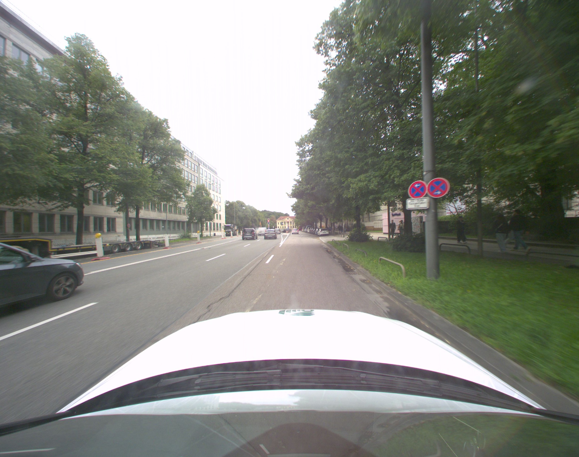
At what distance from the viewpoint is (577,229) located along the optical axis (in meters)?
21.4

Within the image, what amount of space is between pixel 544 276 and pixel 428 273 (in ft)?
7.65

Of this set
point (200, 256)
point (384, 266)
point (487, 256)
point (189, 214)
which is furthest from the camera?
point (189, 214)

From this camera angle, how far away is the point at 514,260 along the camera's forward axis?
7.05 metres

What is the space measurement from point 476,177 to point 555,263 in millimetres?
3216

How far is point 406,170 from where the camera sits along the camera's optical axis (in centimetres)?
787

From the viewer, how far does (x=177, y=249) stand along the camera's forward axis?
1826cm

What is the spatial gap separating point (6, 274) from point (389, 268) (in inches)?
319

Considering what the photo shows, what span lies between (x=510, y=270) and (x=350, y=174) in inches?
258

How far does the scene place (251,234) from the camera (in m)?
29.9

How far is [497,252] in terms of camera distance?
31.4 feet

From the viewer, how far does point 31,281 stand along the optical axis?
428cm

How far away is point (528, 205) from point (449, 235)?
16.4 ft

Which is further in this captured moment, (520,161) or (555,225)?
(555,225)

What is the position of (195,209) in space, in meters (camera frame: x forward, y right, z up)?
(44.97, -20.39, 3.60)

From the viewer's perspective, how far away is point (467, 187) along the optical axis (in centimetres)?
711

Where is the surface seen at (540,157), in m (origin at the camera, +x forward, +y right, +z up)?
(3.50, 3.98, 1.12)

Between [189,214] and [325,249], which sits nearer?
[325,249]

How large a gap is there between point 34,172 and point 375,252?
58.7 feet

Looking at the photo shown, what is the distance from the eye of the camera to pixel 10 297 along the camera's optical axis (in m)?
3.94

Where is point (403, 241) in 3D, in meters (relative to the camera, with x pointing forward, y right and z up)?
(10.26, 5.22, -0.65)

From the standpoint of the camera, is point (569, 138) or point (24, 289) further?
point (24, 289)

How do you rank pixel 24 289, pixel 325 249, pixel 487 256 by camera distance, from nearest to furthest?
pixel 24 289 < pixel 487 256 < pixel 325 249
